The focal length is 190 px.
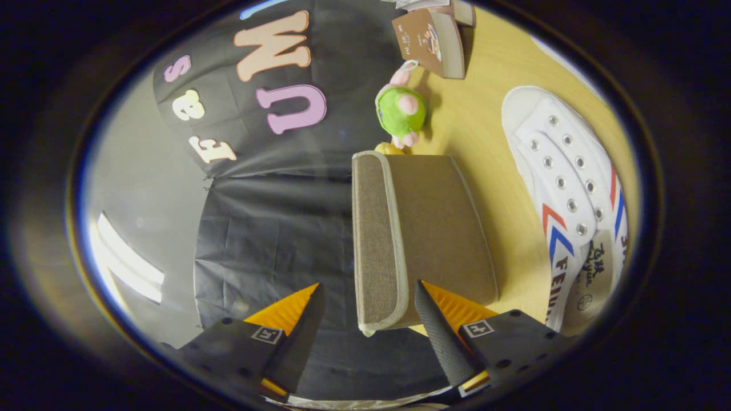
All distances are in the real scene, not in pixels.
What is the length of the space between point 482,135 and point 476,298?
24.5 cm

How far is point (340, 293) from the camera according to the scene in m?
0.781

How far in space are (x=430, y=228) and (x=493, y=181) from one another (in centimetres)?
11.8

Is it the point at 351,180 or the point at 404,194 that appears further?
the point at 351,180

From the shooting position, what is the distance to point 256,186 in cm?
105.6

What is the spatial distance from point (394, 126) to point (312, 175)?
2.725 ft

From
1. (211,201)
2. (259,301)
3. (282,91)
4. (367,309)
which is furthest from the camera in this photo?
(211,201)

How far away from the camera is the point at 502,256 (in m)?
0.193

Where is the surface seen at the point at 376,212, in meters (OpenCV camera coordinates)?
(0.007, 0.000, 0.216)

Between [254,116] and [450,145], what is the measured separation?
927 millimetres

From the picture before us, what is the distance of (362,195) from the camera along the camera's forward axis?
9.11 inches

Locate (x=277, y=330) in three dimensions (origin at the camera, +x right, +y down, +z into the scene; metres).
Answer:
(-0.044, 0.064, 0.064)

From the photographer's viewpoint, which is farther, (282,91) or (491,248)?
(282,91)

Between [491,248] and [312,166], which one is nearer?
[491,248]

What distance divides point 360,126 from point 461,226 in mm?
786

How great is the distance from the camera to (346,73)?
1.741ft

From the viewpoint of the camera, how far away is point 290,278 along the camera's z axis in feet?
2.616

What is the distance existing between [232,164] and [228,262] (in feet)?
2.521

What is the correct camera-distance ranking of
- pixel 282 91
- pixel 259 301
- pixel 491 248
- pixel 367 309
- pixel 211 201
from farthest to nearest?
pixel 211 201 > pixel 259 301 > pixel 282 91 > pixel 491 248 > pixel 367 309

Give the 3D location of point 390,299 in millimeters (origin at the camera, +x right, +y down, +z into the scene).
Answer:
(20, 97, 163)

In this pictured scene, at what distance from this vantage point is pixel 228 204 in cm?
100.4

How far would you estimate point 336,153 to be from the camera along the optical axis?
0.982 metres

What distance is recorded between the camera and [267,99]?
609 mm
